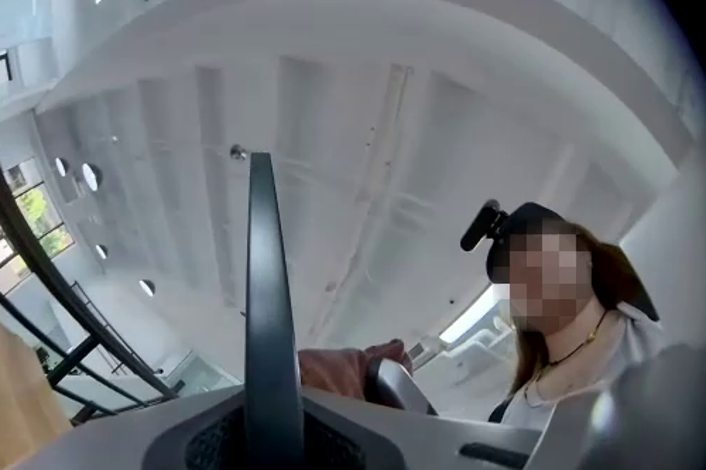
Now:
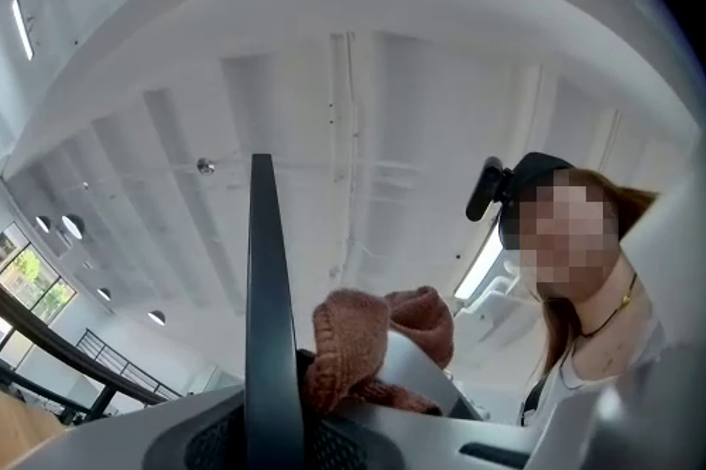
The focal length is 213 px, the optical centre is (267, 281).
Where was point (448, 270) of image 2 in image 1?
[438, 312]
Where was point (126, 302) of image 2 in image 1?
[120, 264]
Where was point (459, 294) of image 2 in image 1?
[444, 337]
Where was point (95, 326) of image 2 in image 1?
[83, 280]
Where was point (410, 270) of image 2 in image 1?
[402, 303]
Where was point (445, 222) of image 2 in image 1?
[445, 263]
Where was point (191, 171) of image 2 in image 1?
[220, 153]
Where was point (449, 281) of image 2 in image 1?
[437, 323]
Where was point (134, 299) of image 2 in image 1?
[129, 264]
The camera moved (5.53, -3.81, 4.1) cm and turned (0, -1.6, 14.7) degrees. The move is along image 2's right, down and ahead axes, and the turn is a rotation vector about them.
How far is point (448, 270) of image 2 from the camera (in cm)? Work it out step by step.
Match in image 1: (438, 312)
Lens distortion: too large to triangulate
Depth by eye ~ 244.4 cm
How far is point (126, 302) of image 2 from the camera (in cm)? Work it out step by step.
Match in image 1: (120, 264)
Lens distortion: too large to triangulate
Depth by eye ~ 667.9 cm
